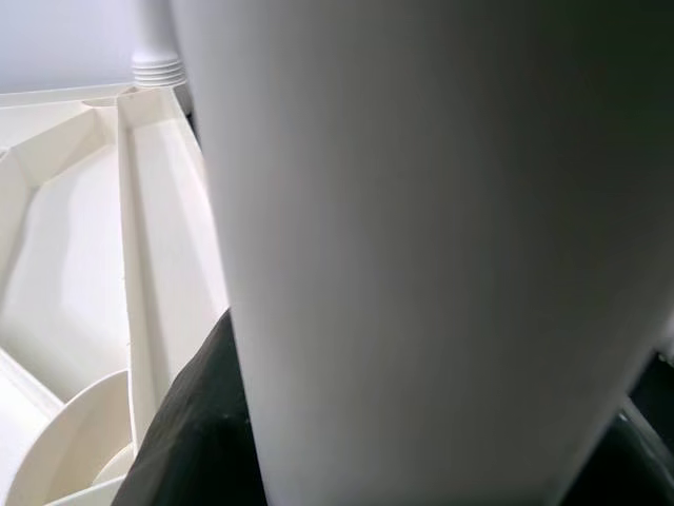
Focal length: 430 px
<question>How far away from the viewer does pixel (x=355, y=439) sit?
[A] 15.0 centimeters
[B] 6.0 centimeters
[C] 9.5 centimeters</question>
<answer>[B]</answer>
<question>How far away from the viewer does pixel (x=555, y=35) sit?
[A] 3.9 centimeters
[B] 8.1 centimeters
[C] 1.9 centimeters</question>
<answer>[A]</answer>
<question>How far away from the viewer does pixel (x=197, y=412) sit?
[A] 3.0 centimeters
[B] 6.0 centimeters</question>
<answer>[B]</answer>
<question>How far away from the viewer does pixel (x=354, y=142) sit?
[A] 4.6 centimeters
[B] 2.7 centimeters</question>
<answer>[A]</answer>
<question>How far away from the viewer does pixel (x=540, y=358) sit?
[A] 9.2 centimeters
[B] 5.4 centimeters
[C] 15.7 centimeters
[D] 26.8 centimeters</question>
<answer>[B]</answer>
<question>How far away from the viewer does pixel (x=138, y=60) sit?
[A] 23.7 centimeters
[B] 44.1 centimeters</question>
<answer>[B]</answer>
